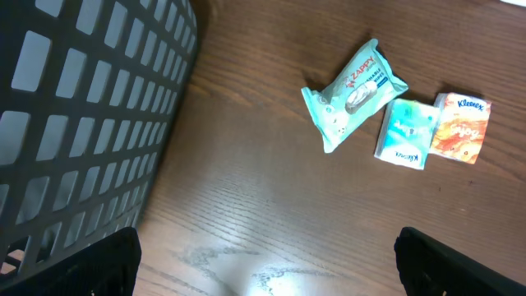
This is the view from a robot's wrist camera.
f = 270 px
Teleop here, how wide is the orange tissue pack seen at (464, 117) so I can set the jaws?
49 mm
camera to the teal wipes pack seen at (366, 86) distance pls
296 mm
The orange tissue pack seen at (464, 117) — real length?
71 mm
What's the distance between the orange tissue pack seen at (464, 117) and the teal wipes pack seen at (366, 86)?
117 mm
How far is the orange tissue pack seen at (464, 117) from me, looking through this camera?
296 mm
